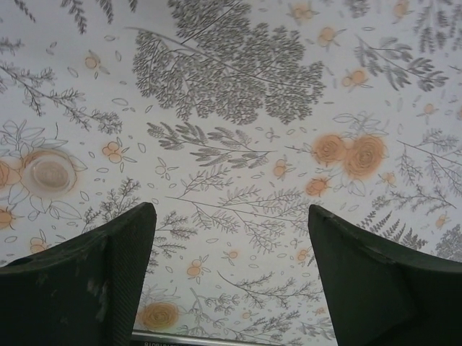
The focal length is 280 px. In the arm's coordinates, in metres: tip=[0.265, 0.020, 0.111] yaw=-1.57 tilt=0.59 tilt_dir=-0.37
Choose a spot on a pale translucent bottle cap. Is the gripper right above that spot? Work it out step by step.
Pale translucent bottle cap: pixel (48, 176)
Going straight down, the gripper lands at: (204, 159)
Gap right in the picture ≈ -0.124 m
Gap up in the picture ≈ -0.007 m
Picture right, in the arm's axes = (cos(yaw), sin(yaw)) = (cos(-1.57), sin(-1.57)) = (0.001, -1.000)
Picture up, in the arm's axes = (-sin(yaw), cos(yaw)) = (1.000, 0.001)
Move = gap right × picture right + gap up × picture up = -0.124 × (0.001, -1.000) + (-0.007) × (1.000, 0.001) = (-0.007, 0.124) m
New position = tip + move = (0.265, 0.020) + (-0.007, 0.124) = (0.258, 0.144) m
Distance to move = √((-0.007)² + 0.124²) = 0.124 m
Lined up (within 0.02 m)? 0.124 ≥ 0.02, so no
